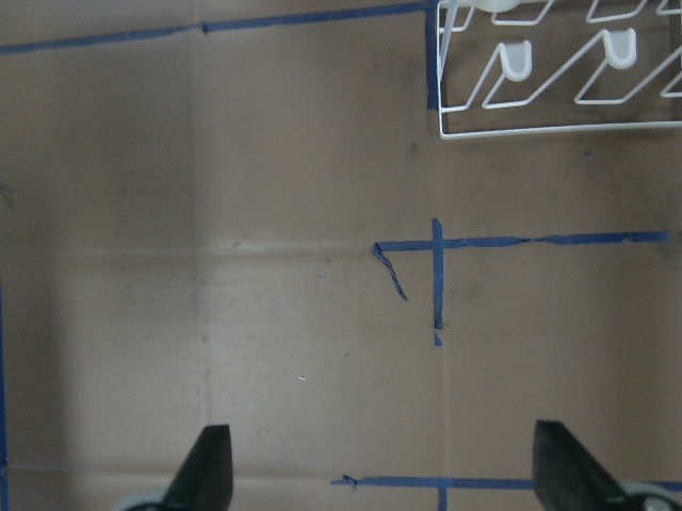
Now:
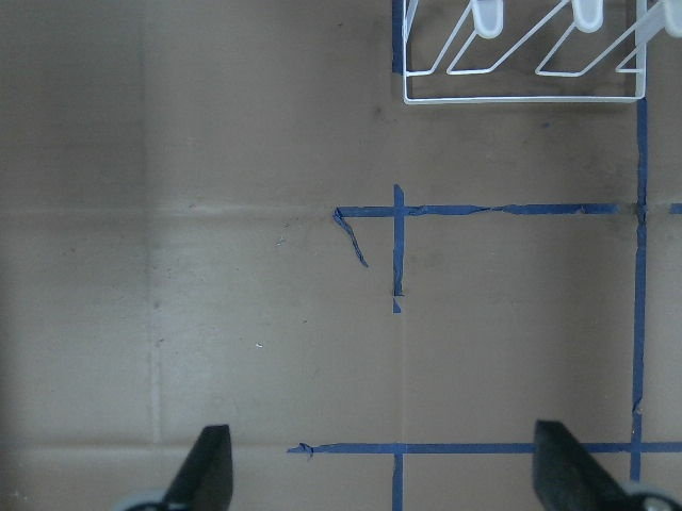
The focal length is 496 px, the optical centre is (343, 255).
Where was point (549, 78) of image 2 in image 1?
[589, 106]
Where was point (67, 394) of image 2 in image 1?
[124, 424]
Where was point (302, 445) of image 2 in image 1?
[345, 477]
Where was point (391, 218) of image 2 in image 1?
[430, 252]
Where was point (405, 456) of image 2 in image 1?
[449, 490]
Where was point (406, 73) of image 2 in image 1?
[441, 109]
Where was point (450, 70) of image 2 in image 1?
[485, 104]
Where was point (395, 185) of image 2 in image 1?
[433, 219]
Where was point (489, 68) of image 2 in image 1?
[526, 100]
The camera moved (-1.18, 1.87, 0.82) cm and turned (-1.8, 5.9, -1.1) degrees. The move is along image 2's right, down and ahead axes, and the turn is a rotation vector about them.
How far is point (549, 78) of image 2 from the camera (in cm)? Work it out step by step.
In image 1: (589, 106)
Lens distortion: small
With the camera's turn undone = (589, 106) rotated by (1.8, -5.9, 1.1) degrees = (533, 100)
Parallax in y = 100 − 78 = 22 px
Pixels from centre = 100 − 255 = -155 px
Depth = (focal length × move down − pixels from centre × move ahead) / parallax = (496 × 1.87 − (-155) × 0.82) / 22 = (927.52 − (-127.1)) / 22 = 1054.62 / 22 = 47.9 cm
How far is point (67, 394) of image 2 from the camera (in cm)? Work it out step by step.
In image 1: (124, 424)
Lens distortion: small
With the camera's turn undone = (124, 424) rotated by (1.8, -5.9, 1.1) degrees = (59, 410)
Parallax in y = 410 − 394 = 16 px
Pixels from centre = 410 − 255 = 155 px
Depth = (focal length × move down − pixels from centre × move ahead) / parallax = (496 × 1.87 − 155 × 0.82) / 16 = (927.52 − 127.1) / 16 = 800.42 / 16 = 50.0 cm
